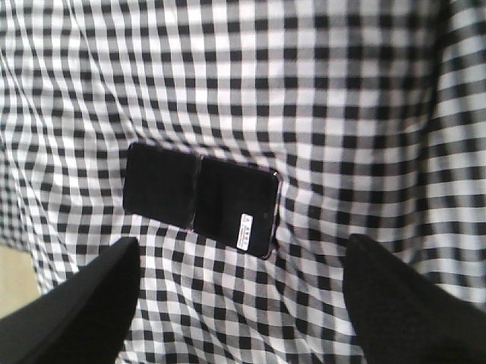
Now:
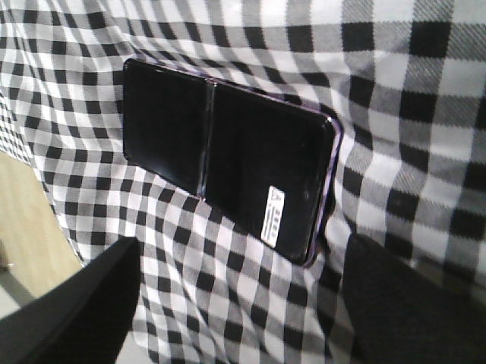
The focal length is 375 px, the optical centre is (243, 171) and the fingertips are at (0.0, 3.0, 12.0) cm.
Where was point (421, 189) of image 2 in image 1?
[321, 204]
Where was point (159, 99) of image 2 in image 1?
[158, 168]
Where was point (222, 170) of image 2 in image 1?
[208, 208]
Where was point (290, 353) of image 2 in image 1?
[260, 313]
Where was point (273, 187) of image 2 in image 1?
[244, 214]
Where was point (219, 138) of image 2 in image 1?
[205, 189]
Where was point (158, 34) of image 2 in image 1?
[167, 128]
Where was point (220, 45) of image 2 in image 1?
[215, 137]
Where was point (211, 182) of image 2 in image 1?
[199, 218]
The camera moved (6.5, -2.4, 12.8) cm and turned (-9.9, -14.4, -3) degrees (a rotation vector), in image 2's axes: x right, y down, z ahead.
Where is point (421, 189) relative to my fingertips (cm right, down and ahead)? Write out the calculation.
Same point in image 1: (321, 204)
Lens distortion: small
Corrected for the turn = (321, 204) rotated by (9.9, 14.4, 3) degrees = (427, 146)
Parallax in y = 146 - 189 = -43 px
Pixels from centre = 146 - 171 = -25 px
Depth = (focal length · move down - pixels from centre · move ahead) / parallax = (375 · (-2.4) - (-25) · 12.8) / (-43) = (-900 - (-320)) / (-43) = -580 / (-43) = 13.5 cm
Right of the camera = (x - centre x) · depth / focal length = (421 - 243) · 13.5 / 375 = 6.4 cm
Down from the camera = (y - centre y) · depth / focal length = (189 - 171) · 13.5 / 375 = 0.6 cm
From the fingertips = (right, down, depth) - fingertips = (6.4, 0.6, 13.5) - (0.0, 3.0, 12.0) = (6.4, -2.4, 1.5) cm
Between the fingers? no
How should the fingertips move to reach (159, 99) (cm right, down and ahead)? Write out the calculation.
Same point in image 1: (158, 168)
Lens distortion: small
Corrected for the turn = (158, 168) rotated by (9.9, 14.4, 3) degrees = (255, 101)
Parallax in x = 255 - 159 = 96 px
Pixels from centre = 255 - 243 = 12 px
Depth = (focal length · move right - pixels from centre · move ahead) / parallax = (375 · 6.5 - 12 · 12.8) / 96 = (2437.5 - 153.6) / 96 = 2283.9 / 96 = 23.8 cm
Right of the camera = (x - centre x) · depth / focal length = (159 - 243) · 23.8 / 375 = -5.3 cm
Down from the camera = (y - centre y) · depth / focal length = (99 - 171) · 23.8 / 375 = -4.6 cm
From the fingertips = (right, down, depth) - fingertips = (-5.3, -4.6, 23.8) - (0.0, 3.0, 12.0) = (-5.3, -7.6, 11.8) cm
Between the fingers? no
